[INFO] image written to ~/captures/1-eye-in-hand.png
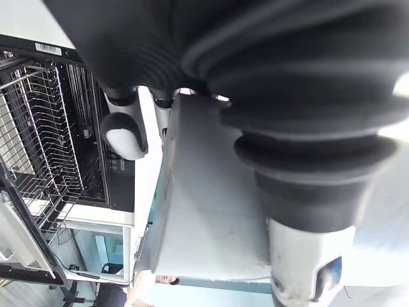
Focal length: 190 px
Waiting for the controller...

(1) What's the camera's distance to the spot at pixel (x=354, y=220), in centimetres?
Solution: 6.2 cm
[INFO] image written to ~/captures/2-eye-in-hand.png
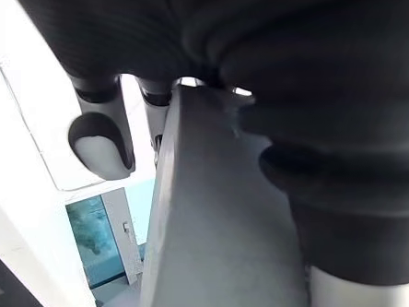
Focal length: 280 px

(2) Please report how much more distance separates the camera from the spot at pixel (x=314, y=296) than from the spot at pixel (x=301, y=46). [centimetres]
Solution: 2.2 cm
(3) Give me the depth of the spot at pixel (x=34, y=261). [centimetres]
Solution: 40.1 cm
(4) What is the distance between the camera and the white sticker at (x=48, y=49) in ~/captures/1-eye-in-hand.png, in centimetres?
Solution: 46.4 cm
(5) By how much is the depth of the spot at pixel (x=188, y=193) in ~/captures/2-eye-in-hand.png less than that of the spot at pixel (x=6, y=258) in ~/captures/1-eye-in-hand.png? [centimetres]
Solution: 35.3 cm
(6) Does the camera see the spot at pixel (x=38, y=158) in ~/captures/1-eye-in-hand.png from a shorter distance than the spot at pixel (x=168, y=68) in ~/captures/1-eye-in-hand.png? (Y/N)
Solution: N
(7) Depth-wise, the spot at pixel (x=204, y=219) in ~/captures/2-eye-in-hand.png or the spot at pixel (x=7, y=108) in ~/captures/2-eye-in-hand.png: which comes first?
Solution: the spot at pixel (x=204, y=219) in ~/captures/2-eye-in-hand.png
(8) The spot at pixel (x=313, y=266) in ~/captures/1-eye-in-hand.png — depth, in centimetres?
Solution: 6.6 cm
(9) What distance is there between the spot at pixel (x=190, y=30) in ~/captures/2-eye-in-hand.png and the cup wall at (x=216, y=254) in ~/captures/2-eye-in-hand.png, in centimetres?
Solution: 5.8 cm
